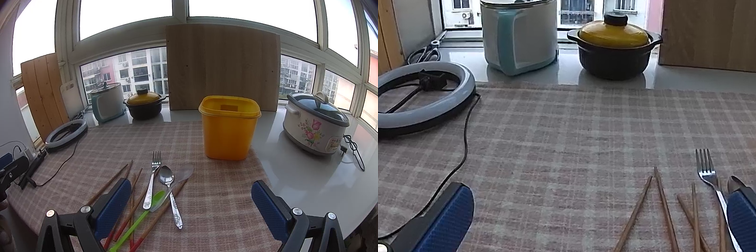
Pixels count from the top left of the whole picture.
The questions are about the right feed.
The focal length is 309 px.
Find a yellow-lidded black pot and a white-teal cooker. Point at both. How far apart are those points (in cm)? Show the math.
Yellow-lidded black pot: pixel (614, 50), depth ~ 58.6 cm
White-teal cooker: pixel (521, 32), depth ~ 58.2 cm
Gap across the image ~ 18.5 cm
Depth gap = 58.6 - 58.2 = 0.4 cm
Distance = sqrt(gap across the image**2 + depth gap**2) = sqrt(18.5**2 + 0.4**2) = 18.5 cm
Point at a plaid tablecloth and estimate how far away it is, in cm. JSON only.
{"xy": [545, 163], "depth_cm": 41.0}
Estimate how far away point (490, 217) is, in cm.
32.3
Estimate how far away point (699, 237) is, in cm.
30.1
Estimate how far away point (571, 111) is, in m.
0.526
